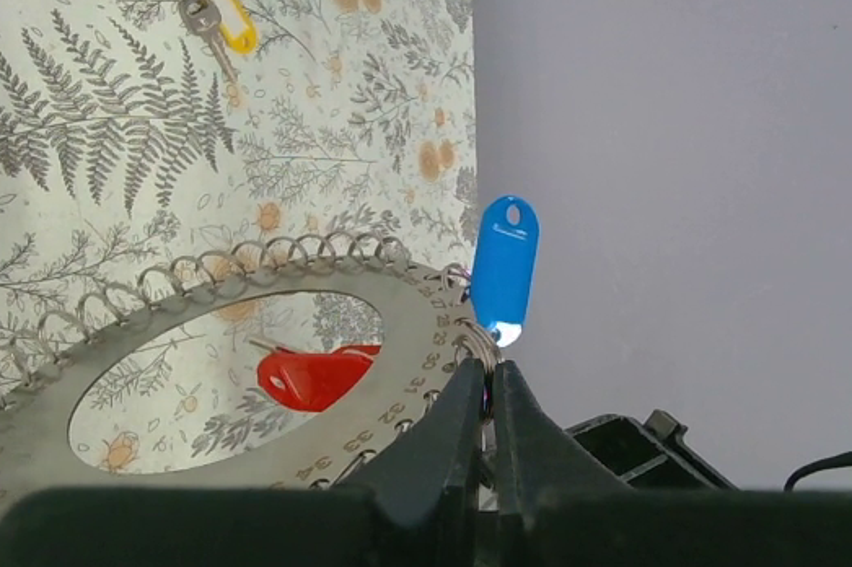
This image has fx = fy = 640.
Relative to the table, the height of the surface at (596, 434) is 25.6 centimeters.
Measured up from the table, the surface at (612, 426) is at 26.1 centimeters.
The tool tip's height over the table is 25.1 centimeters.
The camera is 31.3 centimeters above the table.
